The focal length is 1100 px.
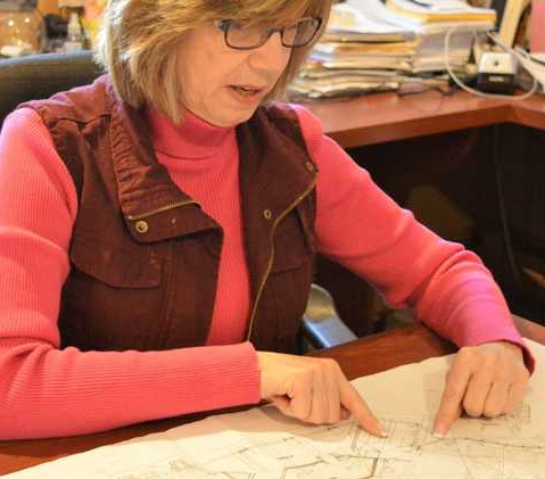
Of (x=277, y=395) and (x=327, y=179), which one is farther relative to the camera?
(x=327, y=179)

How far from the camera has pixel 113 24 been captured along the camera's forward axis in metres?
1.18

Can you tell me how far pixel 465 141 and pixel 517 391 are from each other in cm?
173

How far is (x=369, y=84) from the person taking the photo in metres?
2.22

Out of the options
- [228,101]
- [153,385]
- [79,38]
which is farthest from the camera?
[79,38]

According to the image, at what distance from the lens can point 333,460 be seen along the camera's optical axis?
3.09ft

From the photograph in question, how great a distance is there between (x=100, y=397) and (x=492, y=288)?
1.62ft

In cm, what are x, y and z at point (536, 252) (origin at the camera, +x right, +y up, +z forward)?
(66, -3, 278)

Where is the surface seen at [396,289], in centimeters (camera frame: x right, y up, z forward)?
(15, -6, 131)

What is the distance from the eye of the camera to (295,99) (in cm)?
217

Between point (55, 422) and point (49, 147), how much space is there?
30 centimetres

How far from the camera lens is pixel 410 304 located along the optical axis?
131 centimetres

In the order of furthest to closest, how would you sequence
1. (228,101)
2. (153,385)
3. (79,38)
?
(79,38) → (228,101) → (153,385)

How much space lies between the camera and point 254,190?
123 cm

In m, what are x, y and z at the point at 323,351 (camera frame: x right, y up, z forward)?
(0.05, -0.12, 1.15)

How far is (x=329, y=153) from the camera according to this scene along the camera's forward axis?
1315 mm

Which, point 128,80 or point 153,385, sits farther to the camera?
point 128,80

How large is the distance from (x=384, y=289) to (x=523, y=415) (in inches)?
12.9

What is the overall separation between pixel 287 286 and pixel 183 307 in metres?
0.14

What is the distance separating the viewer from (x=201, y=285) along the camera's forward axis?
3.85 ft

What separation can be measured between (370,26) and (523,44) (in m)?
0.51

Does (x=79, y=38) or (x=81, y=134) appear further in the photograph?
(x=79, y=38)

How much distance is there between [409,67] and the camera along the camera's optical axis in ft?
7.49
